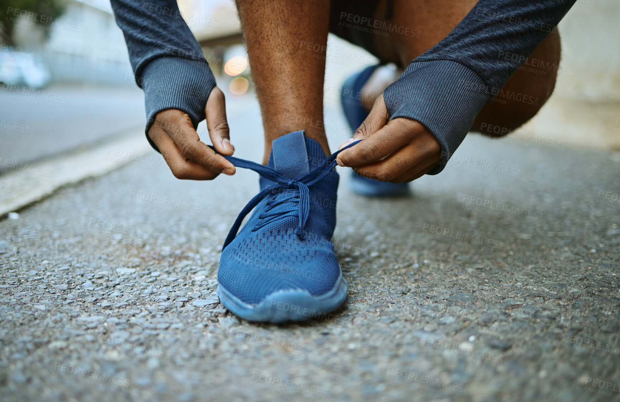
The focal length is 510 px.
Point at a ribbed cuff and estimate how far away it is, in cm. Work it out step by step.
Pixel: (439, 101)
Edge pixels: (402, 75), (471, 124)
Size in the image = sqrt((471 - 402)^2 + (124 - 75)^2) = 85 px
Actual size: about 8.1 cm
Distance = focal length * actual size / size in the image = 510 * 8.1 / 85 = 48.6 cm
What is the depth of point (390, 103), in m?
0.485
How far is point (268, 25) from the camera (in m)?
0.578
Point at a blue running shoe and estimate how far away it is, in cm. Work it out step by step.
Pixel: (284, 239)
Edge pixels: (270, 321), (303, 133)
Size in the image = sqrt((303 - 270)^2 + (321 - 133)^2) = 191 px
Actual size: about 18.5 cm
Distance = focal length * actual size / size in the image = 510 * 18.5 / 191 = 49.4 cm
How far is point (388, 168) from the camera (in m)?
0.481
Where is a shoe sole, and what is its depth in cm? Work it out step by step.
Pixel: (285, 304)
Edge pixels: (226, 308), (344, 300)
Size in the image = sqrt((344 - 226)^2 + (308 - 300)^2) = 118 px
Actual size: about 10.1 cm
Distance = focal length * actual size / size in the image = 510 * 10.1 / 118 = 43.7 cm
